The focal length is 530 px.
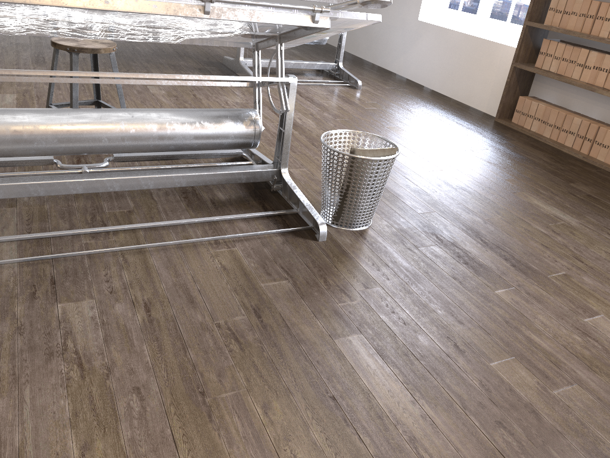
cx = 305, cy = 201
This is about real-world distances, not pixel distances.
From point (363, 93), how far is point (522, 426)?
12.1ft

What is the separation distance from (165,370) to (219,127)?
4.17 ft

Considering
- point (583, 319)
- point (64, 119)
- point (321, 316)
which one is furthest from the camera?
point (64, 119)

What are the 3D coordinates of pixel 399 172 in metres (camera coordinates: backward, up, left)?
(-3.11, 0.17, -0.56)

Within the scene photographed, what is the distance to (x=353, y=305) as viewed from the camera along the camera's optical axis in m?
1.85

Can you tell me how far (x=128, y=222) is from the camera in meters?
2.15

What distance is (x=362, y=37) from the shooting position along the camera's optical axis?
21.0 ft

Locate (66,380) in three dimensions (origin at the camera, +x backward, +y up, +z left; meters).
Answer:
(-1.38, -0.47, 0.63)

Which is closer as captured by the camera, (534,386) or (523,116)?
(534,386)

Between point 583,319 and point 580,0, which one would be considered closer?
point 583,319

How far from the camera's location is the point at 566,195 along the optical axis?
314 centimetres

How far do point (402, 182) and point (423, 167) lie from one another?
0.35m

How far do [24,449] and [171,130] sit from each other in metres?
1.45

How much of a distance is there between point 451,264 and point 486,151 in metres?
1.75

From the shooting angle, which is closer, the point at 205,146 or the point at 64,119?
the point at 64,119

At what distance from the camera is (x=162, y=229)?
2.14 m

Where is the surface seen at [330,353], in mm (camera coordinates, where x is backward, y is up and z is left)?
(-1612, -464, -79)

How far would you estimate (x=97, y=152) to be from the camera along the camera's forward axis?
2.27 metres

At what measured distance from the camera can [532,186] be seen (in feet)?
10.5

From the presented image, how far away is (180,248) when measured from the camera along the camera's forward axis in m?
2.03

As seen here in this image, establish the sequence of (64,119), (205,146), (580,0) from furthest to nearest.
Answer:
(580,0) → (205,146) → (64,119)

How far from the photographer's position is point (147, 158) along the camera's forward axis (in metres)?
2.64

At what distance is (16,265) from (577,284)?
2162 mm
